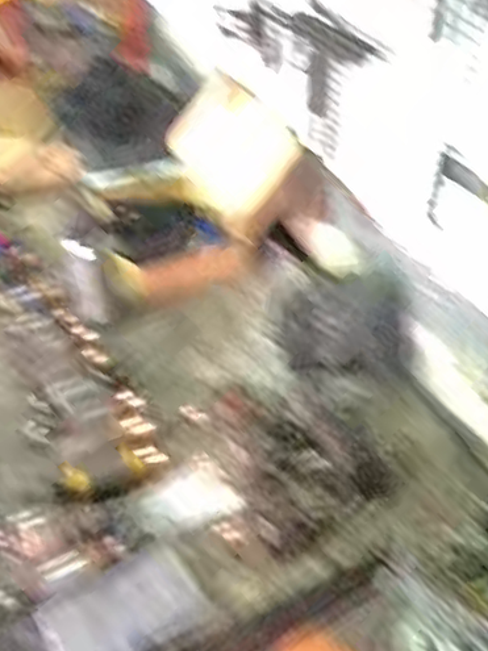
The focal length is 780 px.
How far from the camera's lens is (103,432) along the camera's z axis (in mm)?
1147

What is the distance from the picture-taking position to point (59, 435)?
1141 millimetres

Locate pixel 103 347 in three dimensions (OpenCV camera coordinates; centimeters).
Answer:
(-22.7, 3.5, 129.4)

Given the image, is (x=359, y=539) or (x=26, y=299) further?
(x=26, y=299)

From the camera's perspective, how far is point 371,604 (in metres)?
1.050

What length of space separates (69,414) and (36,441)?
0.065 m

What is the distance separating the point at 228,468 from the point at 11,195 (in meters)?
0.896

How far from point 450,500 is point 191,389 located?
1.399 ft

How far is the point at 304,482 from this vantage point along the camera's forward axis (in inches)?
41.93

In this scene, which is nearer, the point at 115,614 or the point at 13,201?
the point at 115,614

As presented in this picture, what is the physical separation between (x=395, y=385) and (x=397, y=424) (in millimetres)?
59

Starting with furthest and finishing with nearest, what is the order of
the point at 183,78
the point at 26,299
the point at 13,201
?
the point at 183,78, the point at 13,201, the point at 26,299

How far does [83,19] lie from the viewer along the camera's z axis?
1.919 metres

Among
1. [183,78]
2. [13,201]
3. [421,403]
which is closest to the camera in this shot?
[421,403]

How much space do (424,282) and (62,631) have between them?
0.711 m

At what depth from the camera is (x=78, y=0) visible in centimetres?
187.9

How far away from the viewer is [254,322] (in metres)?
1.348

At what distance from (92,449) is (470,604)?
55.0cm

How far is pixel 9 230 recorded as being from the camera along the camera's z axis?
1.671m

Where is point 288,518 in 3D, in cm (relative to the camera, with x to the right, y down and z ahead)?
(6.0, 25.3, 103.6)

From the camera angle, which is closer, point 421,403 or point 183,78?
point 421,403

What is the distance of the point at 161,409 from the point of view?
1.188 m

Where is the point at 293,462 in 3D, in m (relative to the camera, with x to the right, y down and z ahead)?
(0.071, 0.189, 1.089)
